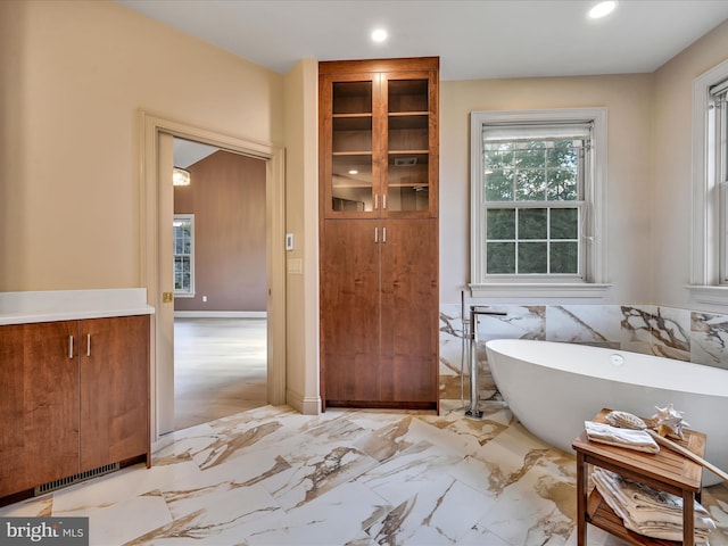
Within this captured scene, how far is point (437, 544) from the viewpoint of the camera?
4.52ft

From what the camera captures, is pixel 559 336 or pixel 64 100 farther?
pixel 559 336

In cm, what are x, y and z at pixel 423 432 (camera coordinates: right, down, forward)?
(41, 109, 232)

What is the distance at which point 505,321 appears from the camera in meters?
2.86

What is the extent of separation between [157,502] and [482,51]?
11.3 feet

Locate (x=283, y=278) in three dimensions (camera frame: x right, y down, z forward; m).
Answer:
(-0.67, 0.04, 2.81)

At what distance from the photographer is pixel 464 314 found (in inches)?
113

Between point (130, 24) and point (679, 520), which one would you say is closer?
point (679, 520)

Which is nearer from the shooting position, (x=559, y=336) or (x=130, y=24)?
(x=130, y=24)

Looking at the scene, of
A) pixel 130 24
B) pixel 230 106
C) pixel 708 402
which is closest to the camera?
pixel 708 402

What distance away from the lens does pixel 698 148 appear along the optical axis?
7.81 feet

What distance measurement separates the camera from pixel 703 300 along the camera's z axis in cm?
235

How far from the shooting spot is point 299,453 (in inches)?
81.4

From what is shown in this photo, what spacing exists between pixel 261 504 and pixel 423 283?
1712 mm

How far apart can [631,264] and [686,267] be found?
13.6 inches

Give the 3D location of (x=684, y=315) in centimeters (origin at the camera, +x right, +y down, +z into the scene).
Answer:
(234, 31, 247)

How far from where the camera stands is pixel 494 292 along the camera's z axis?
2.86 m

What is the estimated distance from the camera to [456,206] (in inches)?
115

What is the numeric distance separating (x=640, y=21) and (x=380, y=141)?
1.82 meters

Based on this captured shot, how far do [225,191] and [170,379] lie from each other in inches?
232

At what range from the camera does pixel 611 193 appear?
280 cm

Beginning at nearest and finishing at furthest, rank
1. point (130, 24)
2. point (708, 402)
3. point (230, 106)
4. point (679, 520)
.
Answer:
point (679, 520) → point (708, 402) → point (130, 24) → point (230, 106)

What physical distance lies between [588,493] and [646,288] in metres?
2.00
